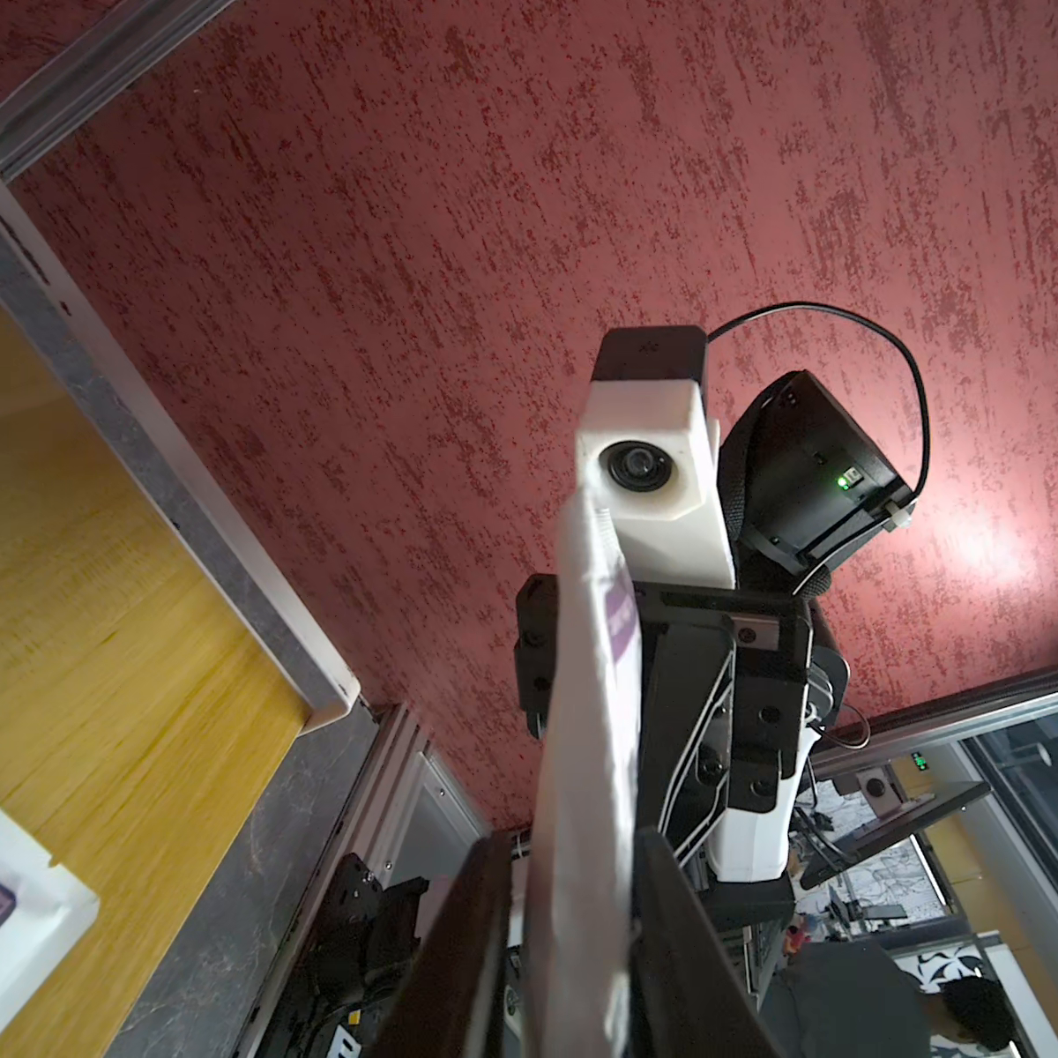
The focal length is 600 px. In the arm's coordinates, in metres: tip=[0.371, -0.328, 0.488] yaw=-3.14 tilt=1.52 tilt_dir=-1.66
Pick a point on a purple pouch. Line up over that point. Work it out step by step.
Purple pouch: at (588, 696)
Spot straight below the gripper: (20, 1027)
Offset right in the picture ≈ -0.015 m (measured parallel to the ground, though from here the point appears right of the landing spot)
Offset up in the picture ≈ 0.015 m
Picture right, in the arm's axes = (cos(yaw), sin(yaw)) = (cos(-3.14), sin(-3.14)) = (-1.000, -0.002)
Picture up, in the arm's axes = (-sin(yaw), cos(yaw)) = (0.002, -1.000)
Move = offset right × picture right + offset up × picture up = -0.015 × (-1.000, -0.002) + 0.015 × (0.002, -1.000) = (0.015, -0.015) m
New position = tip + move = (0.371, -0.328) + (0.015, -0.015) = (0.386, -0.343) m
Distance to move = √(0.015² + (-0.015)²) = 0.021 m
Lined up before moving (within 0.02 m)? 0.021 ≥ 0.02, so no
